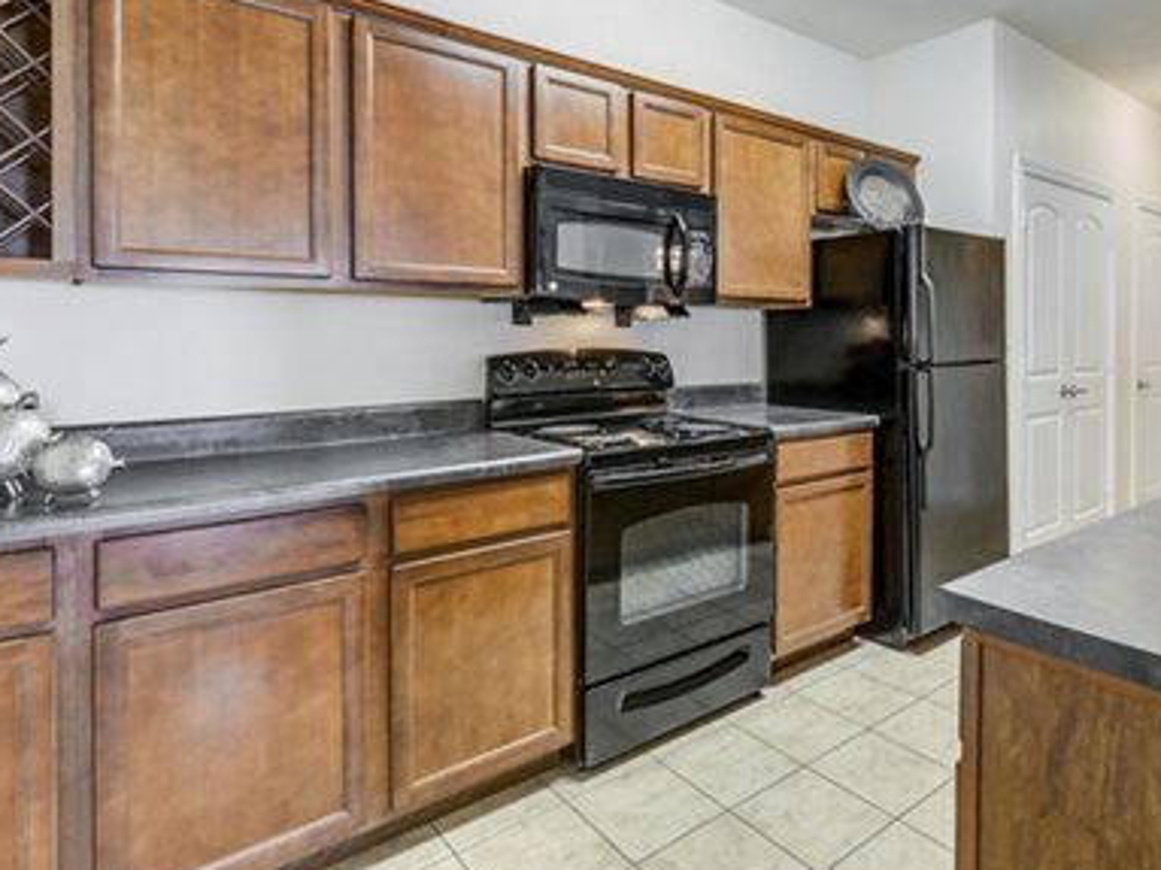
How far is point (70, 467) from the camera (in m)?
1.45
